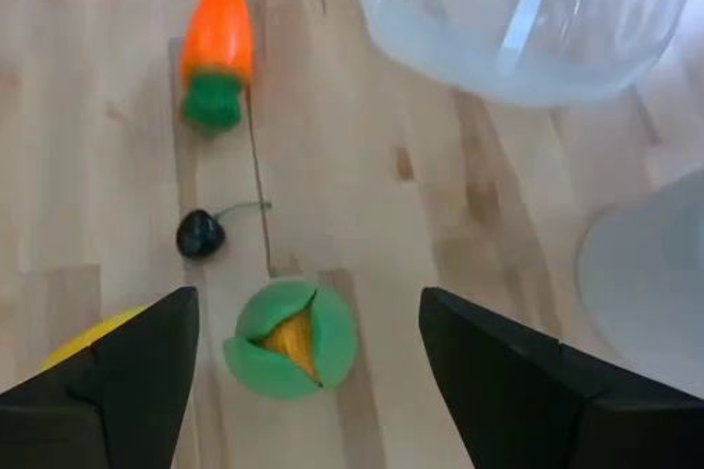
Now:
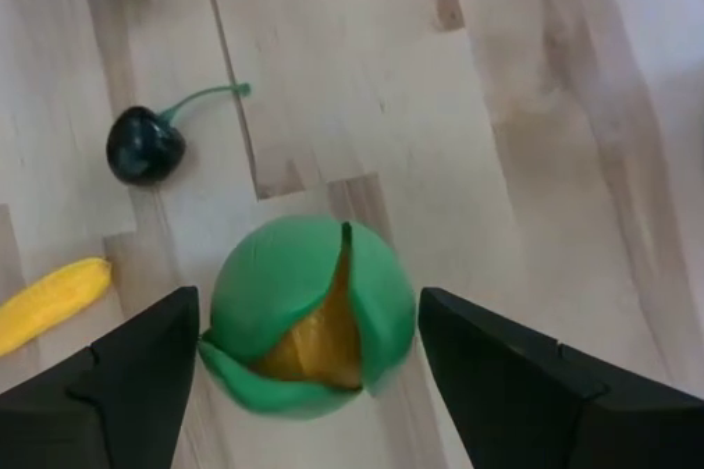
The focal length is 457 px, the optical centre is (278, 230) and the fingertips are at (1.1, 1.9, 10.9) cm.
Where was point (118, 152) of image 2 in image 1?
[184, 237]
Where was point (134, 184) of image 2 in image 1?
[189, 258]
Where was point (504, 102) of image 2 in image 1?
[439, 229]
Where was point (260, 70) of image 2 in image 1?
[279, 194]
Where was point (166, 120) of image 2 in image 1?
[216, 220]
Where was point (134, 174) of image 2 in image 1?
[192, 251]
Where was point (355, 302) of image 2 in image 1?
[314, 318]
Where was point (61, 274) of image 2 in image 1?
[131, 313]
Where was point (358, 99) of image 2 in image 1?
[342, 218]
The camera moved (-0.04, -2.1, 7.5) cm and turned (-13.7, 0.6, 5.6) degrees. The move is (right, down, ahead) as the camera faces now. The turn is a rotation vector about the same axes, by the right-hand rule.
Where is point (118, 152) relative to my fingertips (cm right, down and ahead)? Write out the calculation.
Same point in image 1: (184, 237)
Lens distortion: small
Corrected for the turn = (184, 237) rotated by (13.7, -0.6, -5.6) degrees = (172, 136)
Shift in x = 172 - 118 = 54 px
Pixels from centre = 172 - 278 = -106 px
Depth = (focal length * move right - pixels from centre * move ahead) / shift = (457 * (-0.04) - (-106) * 7.5) / 54 = (-18.28 - (-795)) / 54 = 776.72 / 54 = 14.4 cm
Right of the camera = (x - centre x) * depth / focal length = (118 - 278) * 14.4 / 457 = -5.0 cm
Down from the camera = (y - centre y) * depth / focal length = (152 - 230) * 14.4 / 457 = -2.5 cm
Offset = (right, down, depth) - fingertips = (-5.0, -2.5, 14.4) - (1.1, 1.9, 10.9) = (-6.1, -4.4, 3.5) cm
Would closing now pinch that exact spot? no
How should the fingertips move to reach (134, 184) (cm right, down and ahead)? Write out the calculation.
Same point in image 1: (189, 258)
Lens distortion: small
Corrected for the turn = (189, 258) rotated by (13.7, -0.6, -5.6) degrees = (181, 157)
Shift in x = 181 - 134 = 47 px
Pixels from centre = 181 - 278 = -97 px
Depth = (focal length * move right - pixels from centre * move ahead) / shift = (457 * (-0.04) - (-97) * 7.5) / 47 = (-18.28 - (-727.5)) / 47 = 709.22 / 47 = 15.1 cm
Right of the camera = (x - centre x) * depth / focal length = (134 - 278) * 15.1 / 457 = -4.8 cm
Down from the camera = (y - centre y) * depth / focal length = (184 - 230) * 15.1 / 457 = -1.5 cm
Offset = (right, down, depth) - fingertips = (-4.8, -1.5, 15.1) - (1.1, 1.9, 10.9) = (-5.9, -3.4, 4.2) cm
Would closing now pinch that exact spot? no
